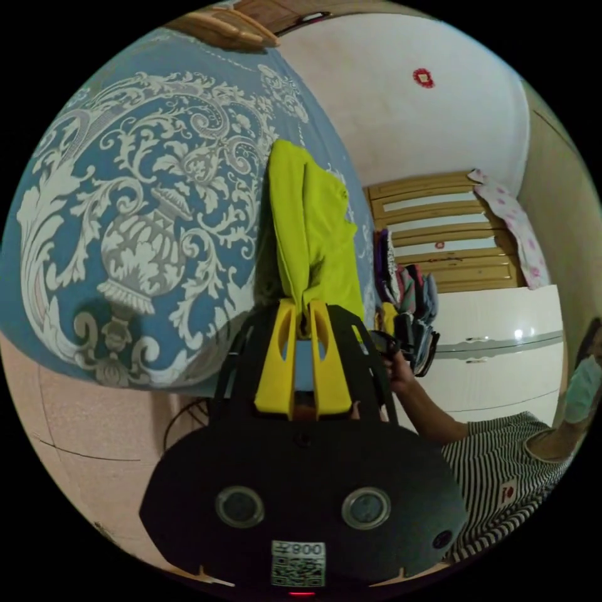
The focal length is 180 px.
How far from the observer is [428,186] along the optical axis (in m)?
1.865

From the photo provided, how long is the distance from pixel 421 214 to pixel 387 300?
1815mm

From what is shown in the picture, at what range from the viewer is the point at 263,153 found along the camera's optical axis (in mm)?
225

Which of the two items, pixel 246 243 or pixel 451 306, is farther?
pixel 451 306

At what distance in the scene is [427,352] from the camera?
1.139 m

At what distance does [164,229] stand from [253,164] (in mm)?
177

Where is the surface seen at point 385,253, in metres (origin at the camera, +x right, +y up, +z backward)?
(0.486, 0.310, -0.953)

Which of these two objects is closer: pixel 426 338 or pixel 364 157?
pixel 426 338

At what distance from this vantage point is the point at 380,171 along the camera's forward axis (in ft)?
6.910

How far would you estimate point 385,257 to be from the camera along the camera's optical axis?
0.939m

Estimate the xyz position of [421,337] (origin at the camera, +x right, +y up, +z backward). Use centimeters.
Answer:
(90.5, -23.8, -116.5)

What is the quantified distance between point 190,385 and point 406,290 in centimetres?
154.4

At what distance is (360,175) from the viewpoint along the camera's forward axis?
2238mm

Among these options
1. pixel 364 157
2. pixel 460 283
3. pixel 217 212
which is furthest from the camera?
pixel 364 157

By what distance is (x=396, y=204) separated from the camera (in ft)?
6.961

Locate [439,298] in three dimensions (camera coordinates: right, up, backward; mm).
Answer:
(1409, 75, -1505)

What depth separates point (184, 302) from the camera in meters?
0.132

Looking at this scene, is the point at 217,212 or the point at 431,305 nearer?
the point at 217,212

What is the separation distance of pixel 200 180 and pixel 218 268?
4.05 inches

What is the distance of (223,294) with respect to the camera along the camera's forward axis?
0.170 m

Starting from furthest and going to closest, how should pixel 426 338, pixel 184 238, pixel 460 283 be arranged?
pixel 460 283 → pixel 426 338 → pixel 184 238

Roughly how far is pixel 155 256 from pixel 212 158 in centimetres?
14.1

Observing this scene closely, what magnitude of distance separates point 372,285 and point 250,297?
0.809 meters
